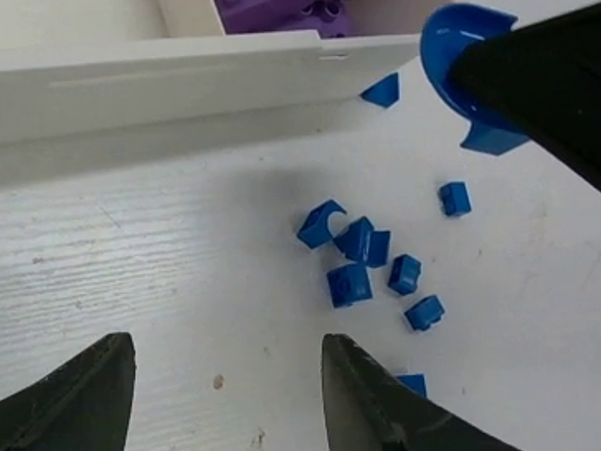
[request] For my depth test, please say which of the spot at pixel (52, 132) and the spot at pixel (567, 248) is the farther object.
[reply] the spot at pixel (567, 248)
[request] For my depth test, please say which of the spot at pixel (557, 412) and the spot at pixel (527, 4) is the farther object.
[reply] the spot at pixel (527, 4)
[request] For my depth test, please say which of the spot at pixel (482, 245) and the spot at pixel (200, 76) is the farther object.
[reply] the spot at pixel (482, 245)
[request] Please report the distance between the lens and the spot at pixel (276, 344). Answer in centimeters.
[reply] approximately 25.6 centimetres
